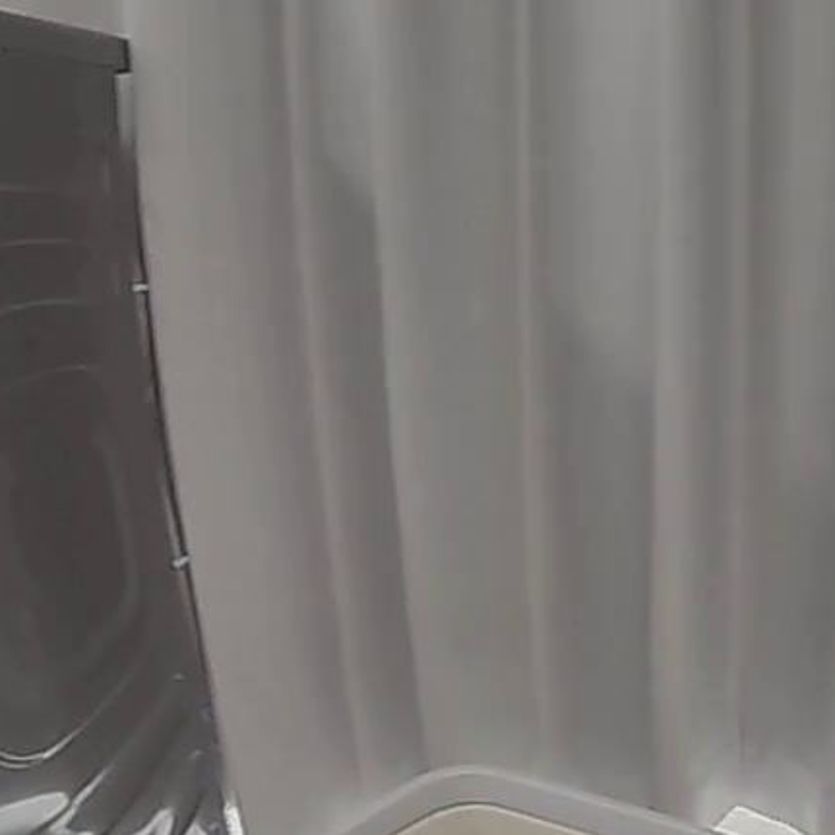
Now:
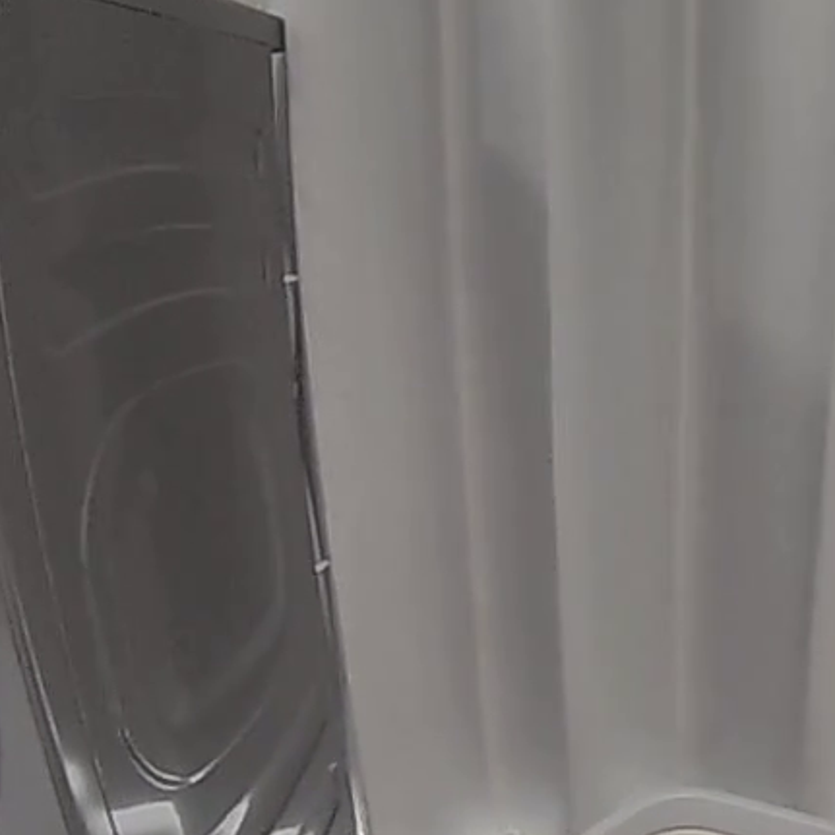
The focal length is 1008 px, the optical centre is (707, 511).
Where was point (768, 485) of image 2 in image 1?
[607, 478]
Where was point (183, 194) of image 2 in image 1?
[21, 213]
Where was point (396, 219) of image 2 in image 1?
[245, 228]
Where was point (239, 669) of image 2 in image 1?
[88, 658]
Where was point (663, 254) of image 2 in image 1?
[501, 256]
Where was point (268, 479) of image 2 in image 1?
[118, 478]
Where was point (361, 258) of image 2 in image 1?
[211, 266]
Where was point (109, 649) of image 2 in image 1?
out of view
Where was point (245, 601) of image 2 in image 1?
[93, 594]
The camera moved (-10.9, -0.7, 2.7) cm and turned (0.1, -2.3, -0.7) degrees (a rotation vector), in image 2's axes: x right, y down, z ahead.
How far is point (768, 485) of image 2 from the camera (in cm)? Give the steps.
Same point in image 1: (607, 478)
Lens distortion: small
Corrected for the turn = (607, 478) rotated by (-0.1, 2.3, 0.7) degrees = (648, 479)
Disparity in x = 648 − 768 = -120 px
Pixels from centre = 648 − 707 = -59 px
Depth = (focal length × move right − pixels from centre × move ahead) / disparity = (1008 × (-10.9) − (-59) × 2.7) / (-120) = (-10987.2 − (-159.3)) / (-120) = -10827.9 / (-120) = 90.2 cm
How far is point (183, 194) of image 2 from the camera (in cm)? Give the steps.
Same point in image 1: (21, 213)
Lens distortion: too large to triangulate
Depth ≈ 59.4 cm
